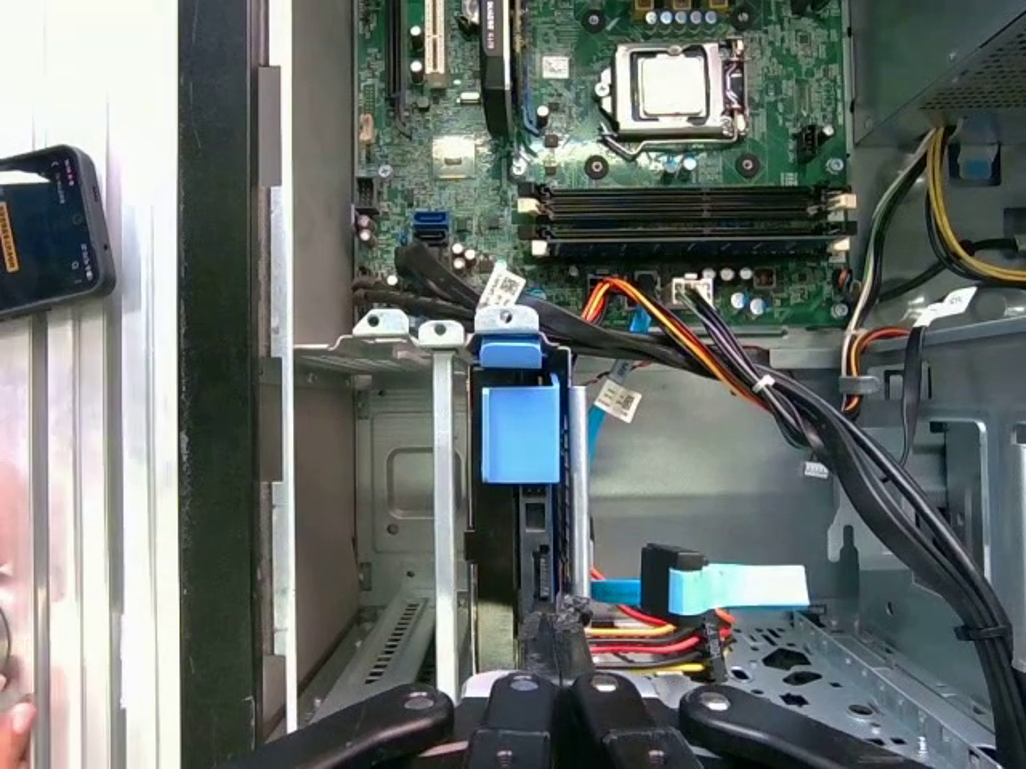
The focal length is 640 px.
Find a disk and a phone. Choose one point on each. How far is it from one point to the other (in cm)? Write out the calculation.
Disk: pixel (521, 479), depth: about 17.2 cm
Phone: pixel (50, 225), depth: about 32.0 cm
Offset in the image plane: about 26.2 cm
Depth offset = 32.0 - 17.2 = 14.8 cm
Total distance = sqrt(offset in the image plane^2 + depth offset^2) = sqrt(26.2^2 + 14.8^2) = 30.1 cm
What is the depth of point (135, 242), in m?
0.33
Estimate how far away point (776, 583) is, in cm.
12.8
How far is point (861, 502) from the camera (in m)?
0.21
